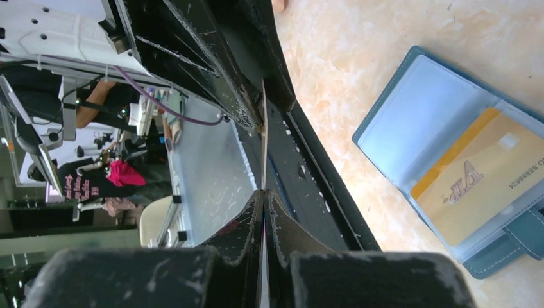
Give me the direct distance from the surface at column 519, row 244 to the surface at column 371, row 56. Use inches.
Best guess: 7.9 inches.
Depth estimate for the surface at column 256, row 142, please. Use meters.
The camera is 0.463 meters from the surface at column 256, row 142.
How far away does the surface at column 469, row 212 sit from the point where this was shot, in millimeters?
It's roughly 184 millimeters from the lens.
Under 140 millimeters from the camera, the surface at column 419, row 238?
nope
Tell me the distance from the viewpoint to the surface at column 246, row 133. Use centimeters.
Looks like 49.4 centimeters.
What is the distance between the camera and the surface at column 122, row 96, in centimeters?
133.5 centimeters.
